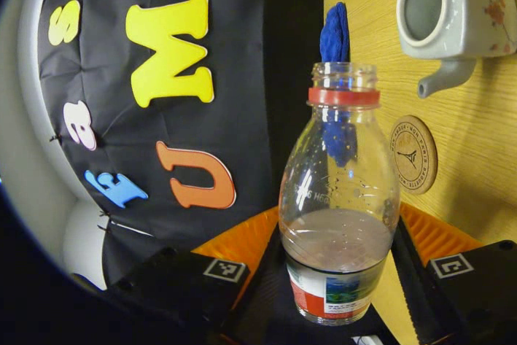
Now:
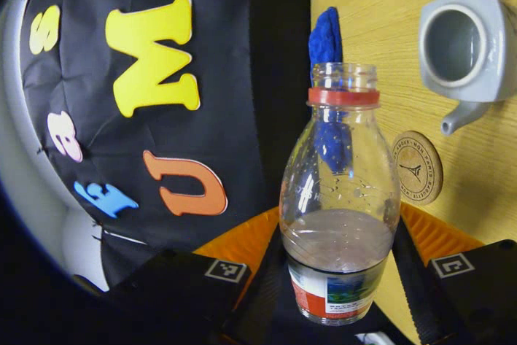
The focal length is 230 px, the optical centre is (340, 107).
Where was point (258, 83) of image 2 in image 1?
[271, 77]
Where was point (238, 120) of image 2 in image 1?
[250, 113]
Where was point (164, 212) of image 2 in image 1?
[173, 204]
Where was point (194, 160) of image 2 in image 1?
[205, 151]
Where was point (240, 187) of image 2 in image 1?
[249, 180]
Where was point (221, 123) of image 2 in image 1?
[233, 116]
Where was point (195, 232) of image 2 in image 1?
[201, 225]
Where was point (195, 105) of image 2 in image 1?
[209, 97]
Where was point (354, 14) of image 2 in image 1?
[359, 7]
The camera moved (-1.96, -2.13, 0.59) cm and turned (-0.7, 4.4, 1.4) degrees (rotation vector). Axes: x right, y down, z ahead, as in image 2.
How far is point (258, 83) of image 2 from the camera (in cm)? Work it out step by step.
Same point in image 1: (271, 77)
Lens distortion: small
Without the rotation = (271, 77) rotated by (0.7, -4.4, -1.4) degrees = (250, 75)
Disparity in x = 250 − 258 = -8 px, too small to triangulate
Depth by eye ≈ 56.6 cm
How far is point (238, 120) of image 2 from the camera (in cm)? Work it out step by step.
Same point in image 1: (250, 113)
Lens distortion: too large to triangulate
Depth by eye ≈ 57.0 cm
